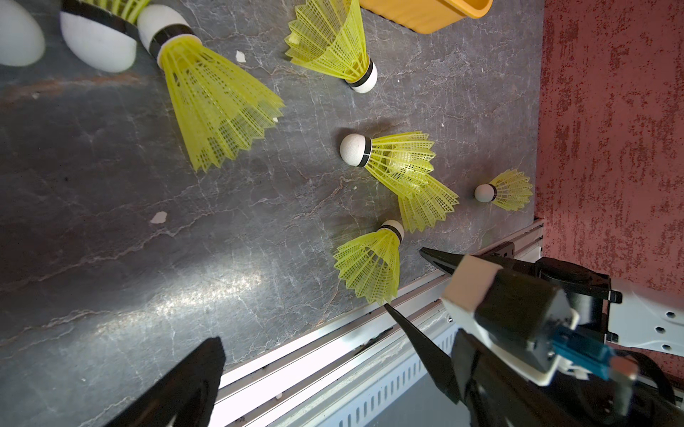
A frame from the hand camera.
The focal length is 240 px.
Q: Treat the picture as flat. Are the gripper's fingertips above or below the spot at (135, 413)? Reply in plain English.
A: In the picture, the gripper's fingertips are above the spot at (135, 413).
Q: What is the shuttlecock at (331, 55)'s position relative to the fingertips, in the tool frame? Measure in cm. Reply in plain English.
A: 0.5cm to the left, 10.3cm up and 13.0cm forward, relative to the hand.
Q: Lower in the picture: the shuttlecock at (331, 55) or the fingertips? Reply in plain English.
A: In the picture, the fingertips appear lower than the shuttlecock at (331, 55).
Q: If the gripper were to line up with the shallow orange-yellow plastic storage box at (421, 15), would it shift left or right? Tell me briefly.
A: The answer is right.
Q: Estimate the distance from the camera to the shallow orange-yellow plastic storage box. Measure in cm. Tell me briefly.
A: 23.2cm, roughly.
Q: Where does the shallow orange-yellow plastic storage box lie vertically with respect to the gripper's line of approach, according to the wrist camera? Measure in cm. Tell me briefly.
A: That's 14.2cm up, gripper frame.
